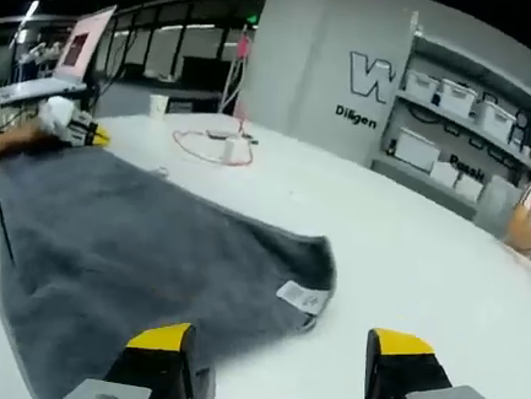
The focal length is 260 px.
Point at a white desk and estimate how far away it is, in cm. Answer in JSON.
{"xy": [443, 274], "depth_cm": 40.1}
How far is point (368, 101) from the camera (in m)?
2.34
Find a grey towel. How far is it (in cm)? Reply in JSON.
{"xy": [136, 249], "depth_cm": 25.2}
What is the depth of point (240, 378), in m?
0.17
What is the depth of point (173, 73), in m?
3.93
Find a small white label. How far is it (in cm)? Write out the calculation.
Position in the image: (302, 297)
Edge pixels: (276, 291), (325, 304)
Apparent span = √((325 - 276)² + (304 - 291)²) = 51 px
Real span ≈ 5.3 cm
Depth = focal length × real span / apparent span = 260 × 5.3 / 51 = 27.0 cm
